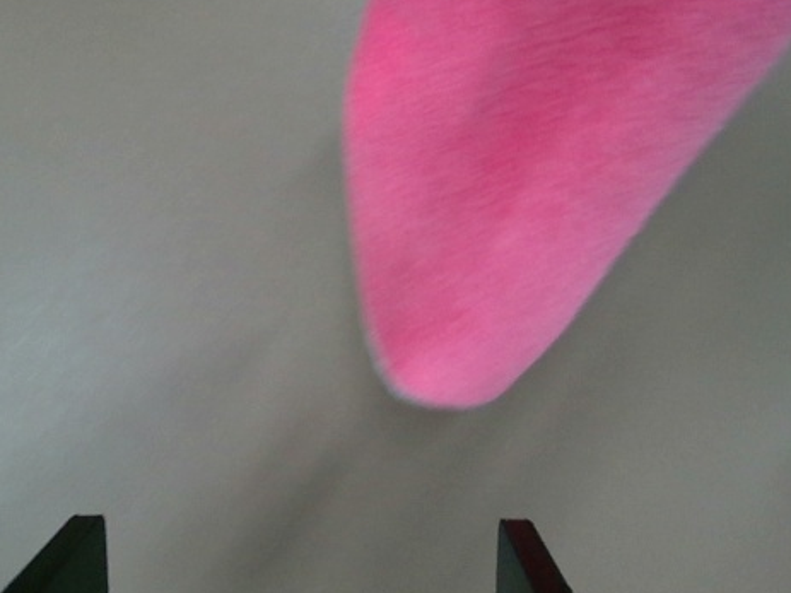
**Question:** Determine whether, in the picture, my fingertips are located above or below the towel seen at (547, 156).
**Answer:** Below

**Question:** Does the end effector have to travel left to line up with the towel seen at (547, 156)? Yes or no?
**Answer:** No

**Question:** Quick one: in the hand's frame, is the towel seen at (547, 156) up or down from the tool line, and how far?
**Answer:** Up by 9.4 centimetres

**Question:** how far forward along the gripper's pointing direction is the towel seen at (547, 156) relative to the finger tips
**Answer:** 1.5 centimetres

